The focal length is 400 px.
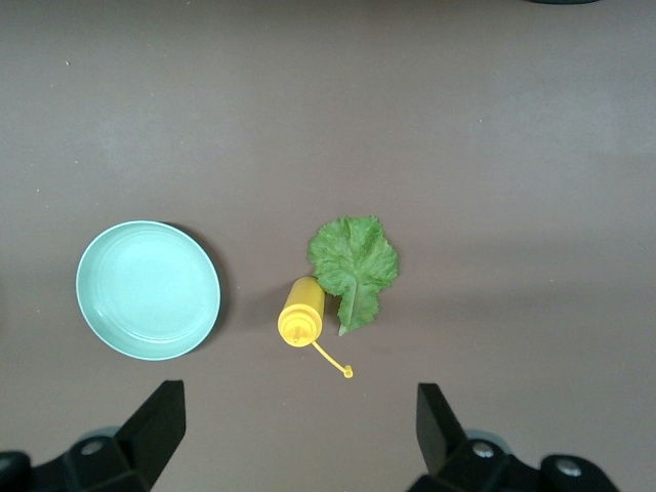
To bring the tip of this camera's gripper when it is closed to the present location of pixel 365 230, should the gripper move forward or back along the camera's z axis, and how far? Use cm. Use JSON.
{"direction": "forward", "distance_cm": 36.9}

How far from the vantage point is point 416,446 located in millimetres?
603

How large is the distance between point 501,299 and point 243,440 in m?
0.439

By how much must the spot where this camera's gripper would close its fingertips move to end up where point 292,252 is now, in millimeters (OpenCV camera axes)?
(-42, -53, 390)

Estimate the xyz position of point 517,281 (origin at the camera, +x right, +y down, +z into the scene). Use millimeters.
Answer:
(262, 47, 555)

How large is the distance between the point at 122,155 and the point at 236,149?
0.156 m

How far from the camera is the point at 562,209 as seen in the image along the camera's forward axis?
1.762 feet

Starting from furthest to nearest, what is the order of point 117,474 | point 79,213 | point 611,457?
point 611,457, point 79,213, point 117,474

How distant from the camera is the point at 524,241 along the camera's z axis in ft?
1.789

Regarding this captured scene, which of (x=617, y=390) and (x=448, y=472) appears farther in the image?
(x=617, y=390)

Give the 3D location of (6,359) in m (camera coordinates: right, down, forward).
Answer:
(-0.483, 0.167, 0.587)

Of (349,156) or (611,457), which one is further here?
(611,457)

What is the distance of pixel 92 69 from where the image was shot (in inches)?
20.24

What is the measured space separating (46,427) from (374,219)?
1.945 feet

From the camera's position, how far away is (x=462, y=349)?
0.574 metres

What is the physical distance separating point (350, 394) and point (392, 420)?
0.077m

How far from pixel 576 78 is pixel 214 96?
0.471 meters

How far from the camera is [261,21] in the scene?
0.501 meters

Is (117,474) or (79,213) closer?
(117,474)

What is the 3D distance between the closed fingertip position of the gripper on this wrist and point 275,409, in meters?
0.475

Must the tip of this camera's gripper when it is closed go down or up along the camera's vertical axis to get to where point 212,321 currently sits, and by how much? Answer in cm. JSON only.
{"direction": "down", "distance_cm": 4.2}

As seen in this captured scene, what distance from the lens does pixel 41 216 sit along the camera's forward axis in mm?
549

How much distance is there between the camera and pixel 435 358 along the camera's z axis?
57.7 centimetres

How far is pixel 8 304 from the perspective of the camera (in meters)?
0.572

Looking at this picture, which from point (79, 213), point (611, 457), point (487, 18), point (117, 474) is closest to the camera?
point (117, 474)

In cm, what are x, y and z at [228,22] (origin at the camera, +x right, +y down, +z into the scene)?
(-13.1, -28.8, 50.2)

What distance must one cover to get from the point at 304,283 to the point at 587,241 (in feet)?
1.293
